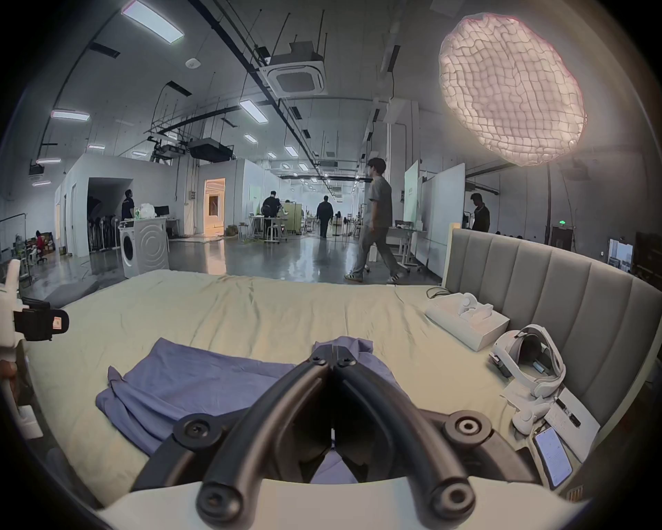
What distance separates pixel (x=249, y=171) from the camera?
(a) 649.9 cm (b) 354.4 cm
(a) 649.9 cm

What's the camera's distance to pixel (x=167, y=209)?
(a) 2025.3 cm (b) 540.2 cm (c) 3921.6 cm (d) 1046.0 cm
(b) 540.2 cm

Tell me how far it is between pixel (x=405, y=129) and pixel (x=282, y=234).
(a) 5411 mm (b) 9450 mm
(a) 5411 mm

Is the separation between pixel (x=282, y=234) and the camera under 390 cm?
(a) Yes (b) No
(b) No

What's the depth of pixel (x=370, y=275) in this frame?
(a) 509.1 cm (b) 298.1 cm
(b) 298.1 cm

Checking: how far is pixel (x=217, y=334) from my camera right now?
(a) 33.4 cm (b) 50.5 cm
(b) 50.5 cm

